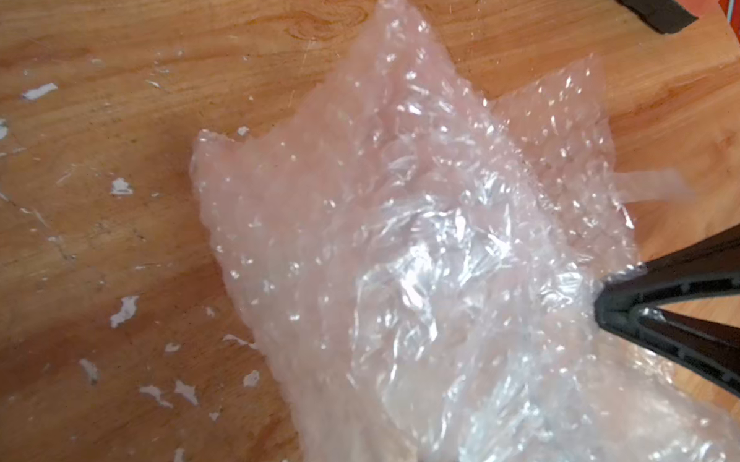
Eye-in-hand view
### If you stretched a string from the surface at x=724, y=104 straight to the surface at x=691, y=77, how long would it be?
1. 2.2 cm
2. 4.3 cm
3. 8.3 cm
2. 4.3 cm

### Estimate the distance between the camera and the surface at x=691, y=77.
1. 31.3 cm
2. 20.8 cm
1. 31.3 cm

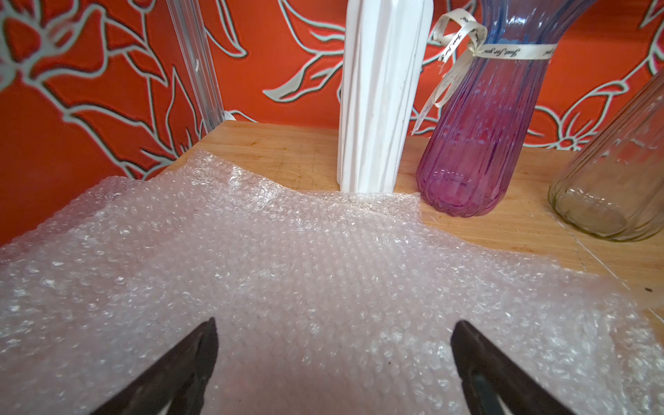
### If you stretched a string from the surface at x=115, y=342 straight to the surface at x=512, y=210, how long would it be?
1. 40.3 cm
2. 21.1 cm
1. 40.3 cm

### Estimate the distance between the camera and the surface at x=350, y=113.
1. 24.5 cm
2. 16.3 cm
1. 24.5 cm

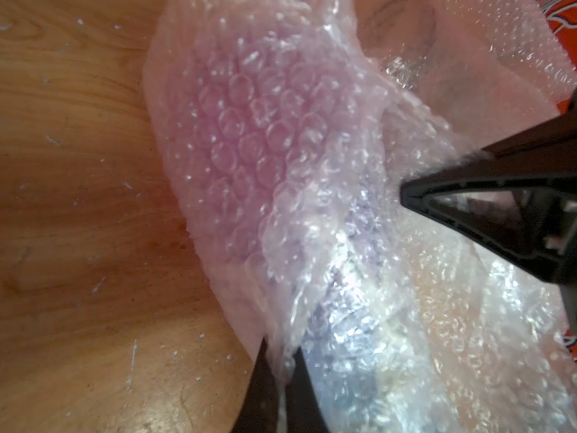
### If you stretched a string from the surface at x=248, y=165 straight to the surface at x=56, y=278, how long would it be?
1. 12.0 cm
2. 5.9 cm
1. 12.0 cm

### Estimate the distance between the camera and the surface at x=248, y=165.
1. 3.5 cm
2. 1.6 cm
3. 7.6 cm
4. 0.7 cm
3. 7.6 cm

